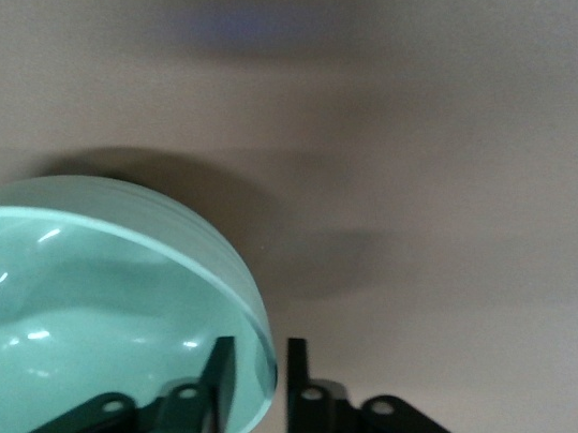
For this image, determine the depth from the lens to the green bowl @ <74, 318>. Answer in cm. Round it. 18 cm
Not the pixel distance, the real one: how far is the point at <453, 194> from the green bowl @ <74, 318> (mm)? 166 mm
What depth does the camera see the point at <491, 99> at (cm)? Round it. 14 cm
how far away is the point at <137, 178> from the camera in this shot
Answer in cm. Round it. 16 cm
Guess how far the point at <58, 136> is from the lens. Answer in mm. 151 mm
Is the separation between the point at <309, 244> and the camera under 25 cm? Yes
